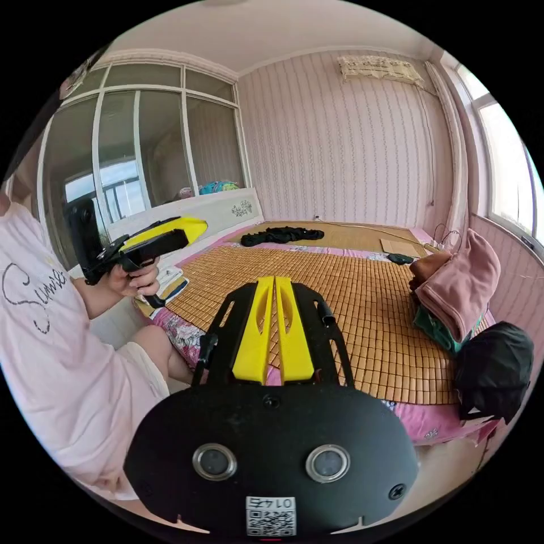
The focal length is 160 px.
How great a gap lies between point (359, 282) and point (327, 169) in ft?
5.143

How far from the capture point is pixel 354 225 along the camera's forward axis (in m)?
1.650

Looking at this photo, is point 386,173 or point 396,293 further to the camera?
point 386,173

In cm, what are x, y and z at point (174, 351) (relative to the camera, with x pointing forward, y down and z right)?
(59.9, 34.0, -44.8)

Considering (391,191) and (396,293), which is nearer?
(396,293)

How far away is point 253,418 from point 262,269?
3.085ft

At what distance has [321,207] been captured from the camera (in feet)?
6.165

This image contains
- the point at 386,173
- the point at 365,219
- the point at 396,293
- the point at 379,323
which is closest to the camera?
the point at 379,323

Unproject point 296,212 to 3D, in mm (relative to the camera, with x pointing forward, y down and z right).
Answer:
(2067, -887, 331)

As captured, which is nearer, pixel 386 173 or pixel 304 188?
pixel 386 173

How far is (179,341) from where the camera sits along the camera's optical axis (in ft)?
1.859

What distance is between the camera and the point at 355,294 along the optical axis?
65.4 cm

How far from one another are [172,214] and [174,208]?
81mm

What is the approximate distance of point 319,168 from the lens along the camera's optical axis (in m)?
1.601

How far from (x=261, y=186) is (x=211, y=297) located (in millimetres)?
1925

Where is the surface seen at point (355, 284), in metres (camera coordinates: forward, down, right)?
(0.715, 0.037, 0.407)

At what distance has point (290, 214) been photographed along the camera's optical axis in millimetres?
2120

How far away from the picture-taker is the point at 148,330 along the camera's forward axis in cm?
52.4

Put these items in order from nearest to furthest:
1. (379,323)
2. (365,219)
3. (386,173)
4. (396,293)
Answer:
(379,323)
(396,293)
(386,173)
(365,219)

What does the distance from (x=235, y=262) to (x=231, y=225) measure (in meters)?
0.871

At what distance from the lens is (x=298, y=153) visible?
159.8 centimetres

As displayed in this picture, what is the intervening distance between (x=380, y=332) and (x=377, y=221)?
1687 millimetres

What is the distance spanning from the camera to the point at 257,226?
199.3cm
